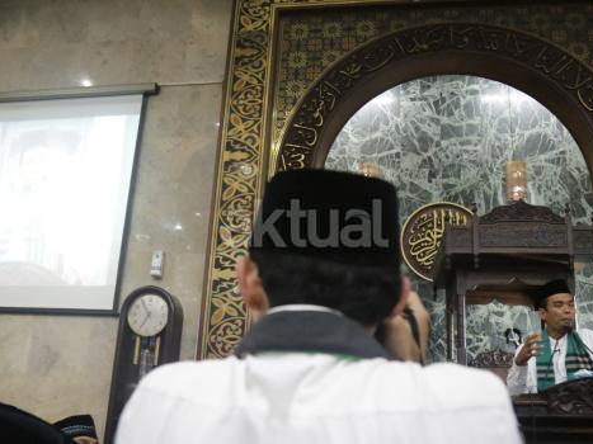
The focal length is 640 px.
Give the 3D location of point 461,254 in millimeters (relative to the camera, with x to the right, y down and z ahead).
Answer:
(1123, 220, 4320)

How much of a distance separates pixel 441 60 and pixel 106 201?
2.63 m

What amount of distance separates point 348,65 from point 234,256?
1629mm

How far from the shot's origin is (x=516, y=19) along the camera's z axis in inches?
180

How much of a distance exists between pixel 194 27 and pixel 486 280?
292cm

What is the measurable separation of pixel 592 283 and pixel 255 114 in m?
3.90

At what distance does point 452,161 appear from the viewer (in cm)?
693

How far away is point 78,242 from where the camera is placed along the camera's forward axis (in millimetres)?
4553

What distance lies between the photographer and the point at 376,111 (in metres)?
7.26

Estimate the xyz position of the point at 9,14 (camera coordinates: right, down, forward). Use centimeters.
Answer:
(-241, -175, 538)

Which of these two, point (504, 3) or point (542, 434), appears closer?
point (542, 434)

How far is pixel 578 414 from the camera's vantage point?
115 inches

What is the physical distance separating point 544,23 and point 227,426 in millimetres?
4438

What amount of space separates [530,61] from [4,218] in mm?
3968

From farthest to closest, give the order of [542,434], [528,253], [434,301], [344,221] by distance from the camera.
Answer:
[434,301]
[528,253]
[542,434]
[344,221]

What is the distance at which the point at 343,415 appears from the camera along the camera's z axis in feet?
2.84

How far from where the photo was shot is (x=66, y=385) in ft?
13.9

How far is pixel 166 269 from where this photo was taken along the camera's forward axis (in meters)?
4.34

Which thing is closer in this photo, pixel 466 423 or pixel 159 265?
pixel 466 423

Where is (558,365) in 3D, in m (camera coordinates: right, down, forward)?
(1.67, 0.92, 4.04)

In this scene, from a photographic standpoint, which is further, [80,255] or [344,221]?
[80,255]

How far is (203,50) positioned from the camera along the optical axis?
16.1ft

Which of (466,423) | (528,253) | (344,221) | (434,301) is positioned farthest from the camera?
(434,301)
